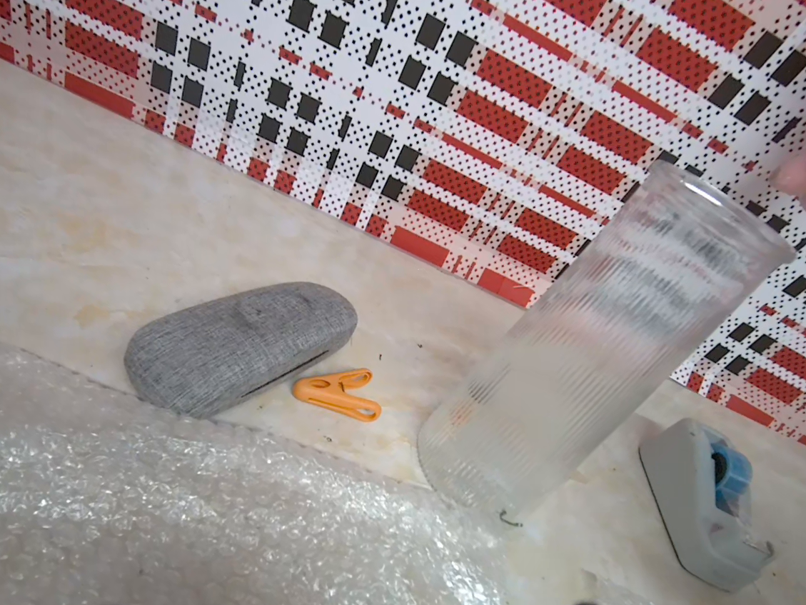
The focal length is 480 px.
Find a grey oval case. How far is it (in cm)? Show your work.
Location: (218, 351)
Opposite edges: (225, 297), (258, 390)
Size in pixels = √((258 - 225)² + (390 - 297)²) = 99 px
True size ≈ 5.9 cm
Depth = focal length × true size / size in pixels = 480 × 5.9 / 99 = 28.6 cm
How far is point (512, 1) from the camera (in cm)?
41.1
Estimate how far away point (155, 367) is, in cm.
24.8
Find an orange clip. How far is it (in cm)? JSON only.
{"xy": [318, 389], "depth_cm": 31.1}
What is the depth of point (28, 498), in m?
0.208
